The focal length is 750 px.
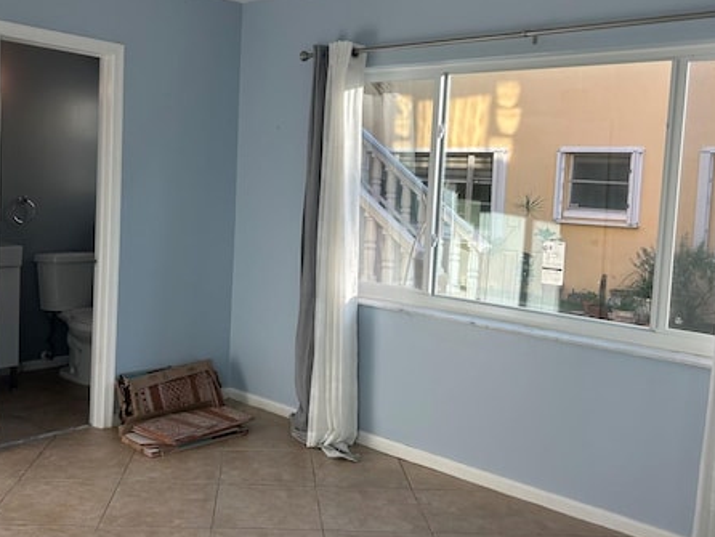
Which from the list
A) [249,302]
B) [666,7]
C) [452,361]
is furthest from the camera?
[249,302]

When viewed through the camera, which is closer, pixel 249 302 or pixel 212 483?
pixel 212 483

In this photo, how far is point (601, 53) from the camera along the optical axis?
3.09 metres

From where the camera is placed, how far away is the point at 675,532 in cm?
300

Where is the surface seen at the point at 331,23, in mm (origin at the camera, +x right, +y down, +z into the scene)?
(-140, -1289, 3891)

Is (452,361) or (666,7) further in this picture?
(452,361)

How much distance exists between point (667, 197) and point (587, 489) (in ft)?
4.06

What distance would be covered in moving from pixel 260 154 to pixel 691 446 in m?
2.61

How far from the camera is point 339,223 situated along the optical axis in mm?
3731

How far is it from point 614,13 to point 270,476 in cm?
247

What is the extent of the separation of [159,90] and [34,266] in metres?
1.67

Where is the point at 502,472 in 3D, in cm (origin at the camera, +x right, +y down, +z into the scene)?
(65, 91, 345)

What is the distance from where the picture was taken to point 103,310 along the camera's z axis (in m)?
3.87

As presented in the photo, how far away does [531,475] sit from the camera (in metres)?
3.36

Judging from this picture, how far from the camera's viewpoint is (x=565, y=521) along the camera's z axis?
320cm

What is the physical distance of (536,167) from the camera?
11.1 feet

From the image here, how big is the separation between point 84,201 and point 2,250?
81cm

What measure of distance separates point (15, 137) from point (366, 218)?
2400mm

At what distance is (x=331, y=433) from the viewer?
12.5 feet

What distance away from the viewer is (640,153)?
3089 mm

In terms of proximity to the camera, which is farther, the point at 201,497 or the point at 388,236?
the point at 388,236

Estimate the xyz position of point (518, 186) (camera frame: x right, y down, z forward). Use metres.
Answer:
(0.72, -0.37, 3.44)

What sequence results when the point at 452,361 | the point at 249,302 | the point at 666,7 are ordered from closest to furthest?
the point at 666,7, the point at 452,361, the point at 249,302
